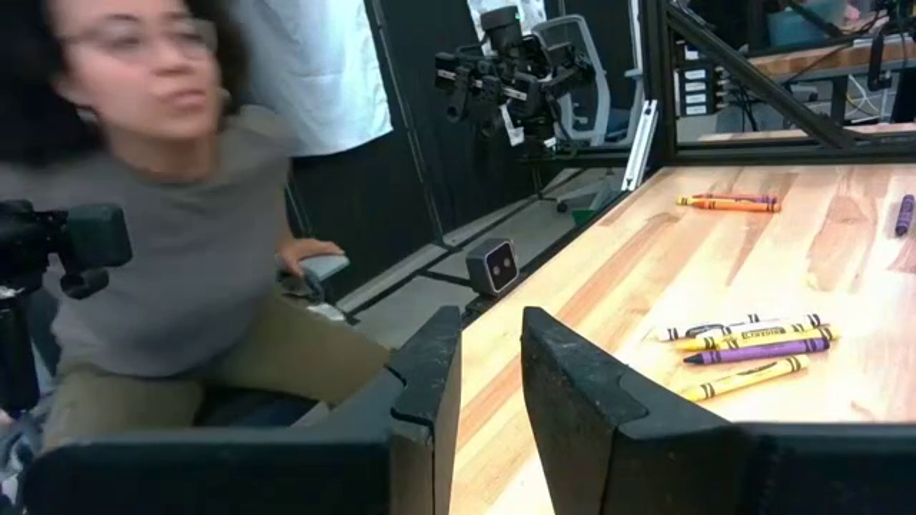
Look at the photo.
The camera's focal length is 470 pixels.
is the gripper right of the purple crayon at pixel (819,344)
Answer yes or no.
no
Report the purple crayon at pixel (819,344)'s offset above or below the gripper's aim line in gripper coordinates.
106 millimetres down
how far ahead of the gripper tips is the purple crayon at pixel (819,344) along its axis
168 millimetres
